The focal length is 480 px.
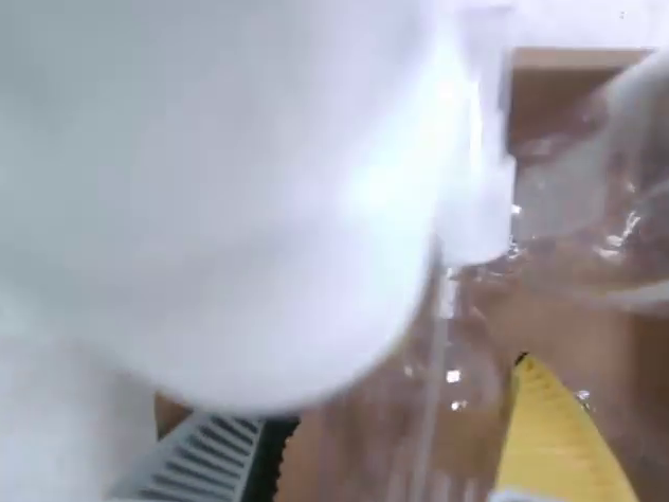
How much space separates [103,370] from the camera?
143 millimetres

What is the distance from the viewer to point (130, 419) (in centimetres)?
14.6

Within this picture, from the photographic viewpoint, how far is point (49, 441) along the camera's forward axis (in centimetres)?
14.5

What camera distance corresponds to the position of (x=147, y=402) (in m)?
0.146

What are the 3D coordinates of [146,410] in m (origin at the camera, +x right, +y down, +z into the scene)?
(-0.057, 0.049, 0.146)

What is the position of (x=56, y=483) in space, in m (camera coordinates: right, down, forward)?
(-0.086, 0.072, 0.148)

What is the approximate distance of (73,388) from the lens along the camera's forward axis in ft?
0.471

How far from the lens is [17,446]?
145 mm

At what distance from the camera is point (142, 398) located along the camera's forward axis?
0.477ft

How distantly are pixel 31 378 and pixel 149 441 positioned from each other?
0.039m

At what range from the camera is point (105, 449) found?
5.80 inches

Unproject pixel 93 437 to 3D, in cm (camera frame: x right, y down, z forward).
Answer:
(-7.3, 5.7, 14.6)

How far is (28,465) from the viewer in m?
0.147
